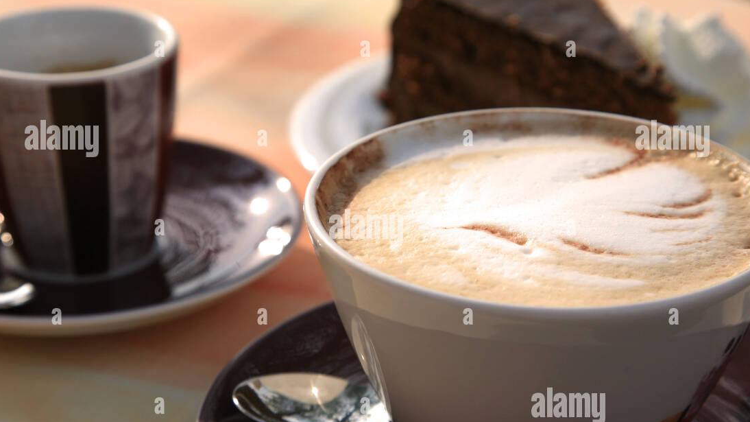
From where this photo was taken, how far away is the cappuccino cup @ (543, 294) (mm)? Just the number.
242
